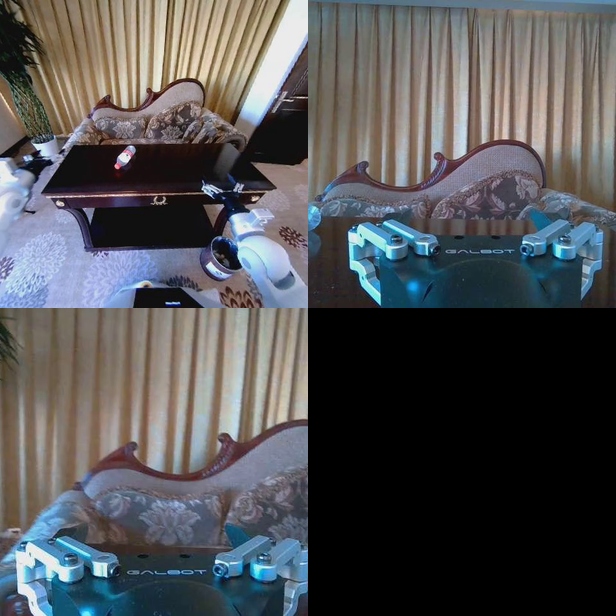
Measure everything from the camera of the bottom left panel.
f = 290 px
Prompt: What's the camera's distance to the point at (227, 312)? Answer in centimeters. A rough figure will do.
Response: 214

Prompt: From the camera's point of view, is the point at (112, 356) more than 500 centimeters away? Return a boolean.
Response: False

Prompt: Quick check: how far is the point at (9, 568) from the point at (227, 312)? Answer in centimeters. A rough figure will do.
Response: 215

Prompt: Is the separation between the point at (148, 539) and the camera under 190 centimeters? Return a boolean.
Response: True

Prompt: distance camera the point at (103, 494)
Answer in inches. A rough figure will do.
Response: 59

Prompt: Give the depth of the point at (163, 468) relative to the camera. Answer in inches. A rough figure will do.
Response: 90

